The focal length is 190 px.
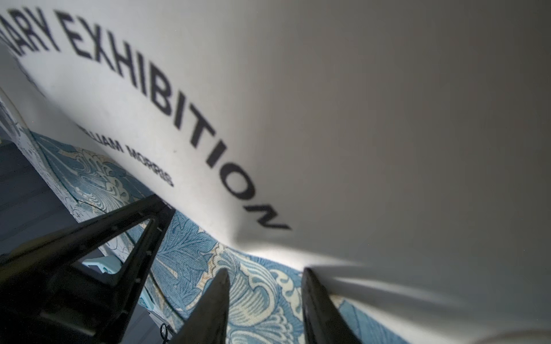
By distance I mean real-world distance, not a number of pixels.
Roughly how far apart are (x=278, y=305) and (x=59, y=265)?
0.398 ft

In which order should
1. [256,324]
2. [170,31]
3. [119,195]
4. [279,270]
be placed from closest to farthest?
[170,31], [279,270], [256,324], [119,195]

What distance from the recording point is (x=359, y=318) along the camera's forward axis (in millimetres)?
94

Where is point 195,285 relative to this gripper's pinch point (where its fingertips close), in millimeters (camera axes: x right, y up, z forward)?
(-75, -61, 104)

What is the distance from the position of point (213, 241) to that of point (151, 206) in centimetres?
4.5

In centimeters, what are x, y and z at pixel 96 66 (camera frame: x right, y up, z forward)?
(-5.7, 3.2, 6.4)

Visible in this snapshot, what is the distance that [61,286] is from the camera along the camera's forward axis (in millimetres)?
95

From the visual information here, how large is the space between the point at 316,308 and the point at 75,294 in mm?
119

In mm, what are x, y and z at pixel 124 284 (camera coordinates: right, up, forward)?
(-82, -62, 111)

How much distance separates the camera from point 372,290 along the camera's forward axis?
0.08 m

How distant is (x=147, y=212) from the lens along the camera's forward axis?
0.12m

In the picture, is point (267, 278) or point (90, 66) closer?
point (90, 66)

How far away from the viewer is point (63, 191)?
0.37 meters

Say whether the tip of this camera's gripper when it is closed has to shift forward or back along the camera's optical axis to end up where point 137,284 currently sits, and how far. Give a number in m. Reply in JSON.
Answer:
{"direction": "forward", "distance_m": 0.018}

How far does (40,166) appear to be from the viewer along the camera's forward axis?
0.38m

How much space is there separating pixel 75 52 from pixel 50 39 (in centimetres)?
1.3

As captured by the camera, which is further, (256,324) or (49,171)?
(49,171)

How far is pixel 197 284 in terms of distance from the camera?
0.637 ft

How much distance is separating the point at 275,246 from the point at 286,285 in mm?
34

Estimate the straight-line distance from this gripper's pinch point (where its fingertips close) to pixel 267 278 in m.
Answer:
0.03

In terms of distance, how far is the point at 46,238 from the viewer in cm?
9.1

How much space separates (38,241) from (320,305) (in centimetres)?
13.0

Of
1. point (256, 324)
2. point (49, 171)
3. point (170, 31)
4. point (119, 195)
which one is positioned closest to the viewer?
point (170, 31)

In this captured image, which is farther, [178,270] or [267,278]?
[178,270]

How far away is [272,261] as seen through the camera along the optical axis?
10.6 centimetres

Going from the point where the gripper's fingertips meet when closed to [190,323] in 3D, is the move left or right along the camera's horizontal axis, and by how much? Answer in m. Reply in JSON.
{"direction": "left", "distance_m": 0.024}

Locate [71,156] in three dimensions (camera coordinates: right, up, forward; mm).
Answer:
(-222, 13, 219)
